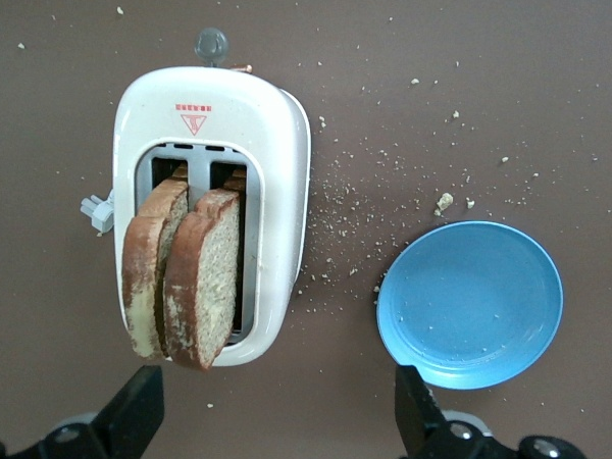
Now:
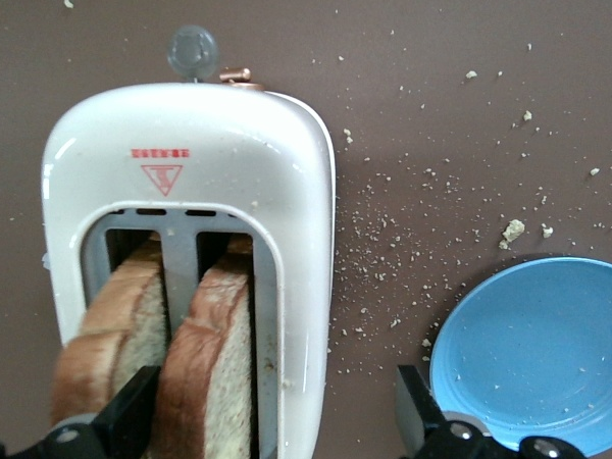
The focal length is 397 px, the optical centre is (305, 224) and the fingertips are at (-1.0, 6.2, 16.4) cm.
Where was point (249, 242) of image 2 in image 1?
[244, 170]
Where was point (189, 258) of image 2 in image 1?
[204, 179]
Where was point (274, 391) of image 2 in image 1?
[254, 274]
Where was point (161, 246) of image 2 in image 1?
[188, 170]
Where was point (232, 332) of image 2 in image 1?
[221, 224]
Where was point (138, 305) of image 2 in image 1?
[173, 206]
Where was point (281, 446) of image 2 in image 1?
[256, 311]
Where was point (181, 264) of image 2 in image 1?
[199, 183]
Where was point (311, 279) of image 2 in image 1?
[283, 196]
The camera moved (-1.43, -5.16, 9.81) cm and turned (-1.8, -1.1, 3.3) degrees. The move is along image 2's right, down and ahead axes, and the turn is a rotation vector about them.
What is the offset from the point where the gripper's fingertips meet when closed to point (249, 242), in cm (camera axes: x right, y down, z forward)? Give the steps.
Match in image 1: (244, 170)
Lens distortion: small
With the camera's turn undone = (244, 170) rotated by (1.8, 1.1, -3.3) degrees = (248, 161)
Shift in y = 161 - 242 = -81 px
Pixels from centre = 161 - 224 = -63 px
Depth = (focal length * move down - pixels from centre * move ahead) / shift = (397 * (-5.16) - (-63) * 9.81) / (-81) = (-2048.52 - (-618.03)) / (-81) = -1430.49 / (-81) = 17.7 cm
Right of the camera = (x - centre x) * depth / focal length = (249 - 305) * 17.7 / 397 = -2.5 cm
Down from the camera = (y - centre y) * depth / focal length = (242 - 224) * 17.7 / 397 = 0.8 cm
From the fingertips = (right, down, depth) - fingertips = (-2.5, 0.8, 17.7) - (-1.0, 6.2, 16.4) = (-1.5, -5.4, 1.3) cm
If I closed now, would that point be between the fingertips? no
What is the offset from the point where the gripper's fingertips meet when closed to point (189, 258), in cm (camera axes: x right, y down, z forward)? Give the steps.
Match in image 1: (204, 179)
Lens distortion: small
With the camera's turn undone = (204, 179) rotated by (1.8, 1.1, -3.3) degrees = (209, 172)
Shift in y = 172 - 258 = -86 px
Pixels from centre = 172 - 224 = -52 px
Depth = (focal length * move down - pixels from centre * move ahead) / shift = (397 * (-5.16) - (-52) * 9.81) / (-86) = (-2048.52 - (-510.12)) / (-86) = -1538.4 / (-86) = 17.9 cm
Right of the camera = (x - centre x) * depth / focal length = (189 - 305) * 17.9 / 397 = -5.2 cm
Down from the camera = (y - centre y) * depth / focal length = (258 - 224) * 17.9 / 397 = 1.5 cm
From the fingertips = (right, down, depth) - fingertips = (-5.2, 1.5, 17.9) - (-1.0, 6.2, 16.4) = (-4.2, -4.7, 1.5) cm
If I closed now, would that point be between the fingertips? no
